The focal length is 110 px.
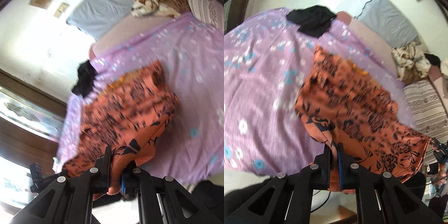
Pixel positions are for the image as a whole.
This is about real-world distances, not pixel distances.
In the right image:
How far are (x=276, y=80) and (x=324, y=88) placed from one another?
4.80 inches

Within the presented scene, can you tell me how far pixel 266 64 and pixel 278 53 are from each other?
2.80 inches

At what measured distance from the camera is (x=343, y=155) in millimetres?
91

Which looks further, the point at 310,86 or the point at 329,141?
the point at 310,86

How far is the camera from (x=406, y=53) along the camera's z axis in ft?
2.326

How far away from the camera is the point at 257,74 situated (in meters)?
0.194

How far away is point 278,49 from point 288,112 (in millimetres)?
251

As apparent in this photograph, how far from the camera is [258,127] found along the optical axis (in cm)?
15.6

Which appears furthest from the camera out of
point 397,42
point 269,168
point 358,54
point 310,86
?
point 397,42

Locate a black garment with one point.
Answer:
(313, 20)

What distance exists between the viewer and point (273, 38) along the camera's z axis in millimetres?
290

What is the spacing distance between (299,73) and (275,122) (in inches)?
5.95

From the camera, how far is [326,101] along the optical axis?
0.779ft

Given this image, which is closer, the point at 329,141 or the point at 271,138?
the point at 329,141

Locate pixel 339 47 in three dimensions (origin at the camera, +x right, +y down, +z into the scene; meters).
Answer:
(0.021, -0.355, 0.506)

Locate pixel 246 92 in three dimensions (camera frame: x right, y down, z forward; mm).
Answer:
(-191, -45, 164)

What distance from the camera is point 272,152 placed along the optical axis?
0.491 feet

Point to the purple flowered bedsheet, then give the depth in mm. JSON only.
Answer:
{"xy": [246, 86], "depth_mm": 169}

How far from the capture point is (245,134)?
5.32 inches
